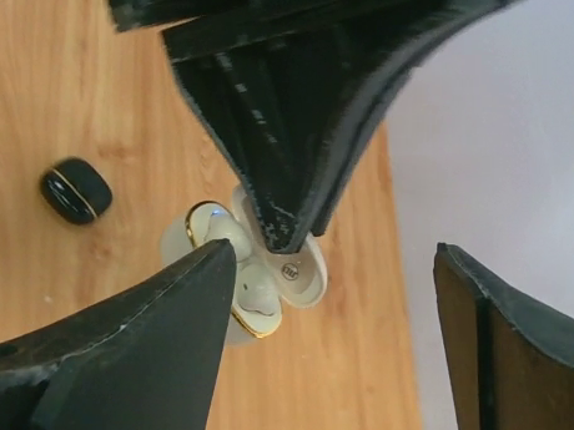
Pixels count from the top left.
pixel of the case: (x=258, y=299)
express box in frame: NO
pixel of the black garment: black garment not visible
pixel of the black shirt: no black shirt in view
